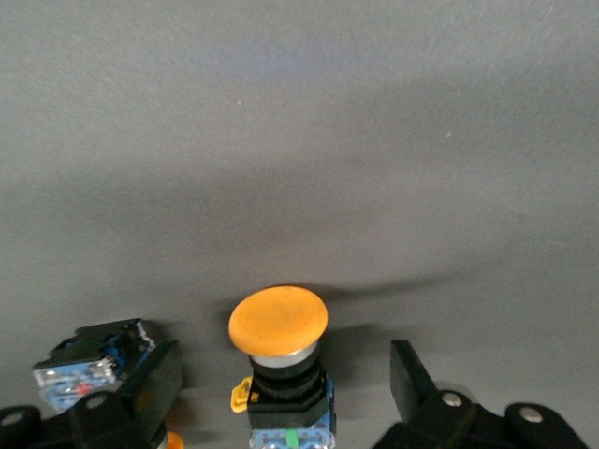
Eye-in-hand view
The spot at pixel 40,175 and the spot at pixel 62,429: which is further from the camera? Answer: the spot at pixel 40,175
The spot at pixel 301,165 — depth? Answer: 141 millimetres
The spot at pixel 26,256 — depth? Answer: 164 millimetres
Estimate how far from the lens the spot at pixel 233,185 is. Answer: 146 millimetres
So how far away from us is the spot at pixel 414,61 in this picture? Answer: 125 millimetres
Say the depth of the spot at pixel 115,129. Answer: 140 millimetres
Measure how far the spot at pixel 233,185 and the spot at pixel 414,61 are from each other. Answer: 81 millimetres
